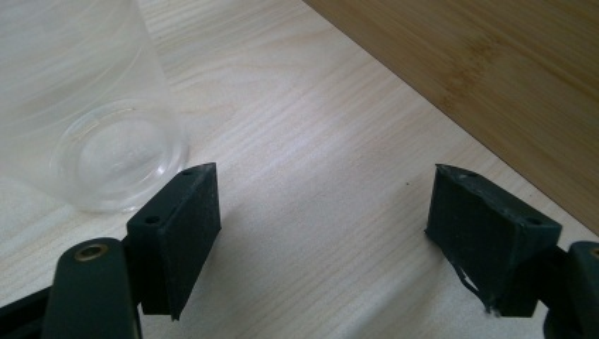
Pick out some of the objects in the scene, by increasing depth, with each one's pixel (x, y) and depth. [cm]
brown wooden board: [522, 78], 9.5 cm
clear plastic cup: [88, 120], 11.4 cm

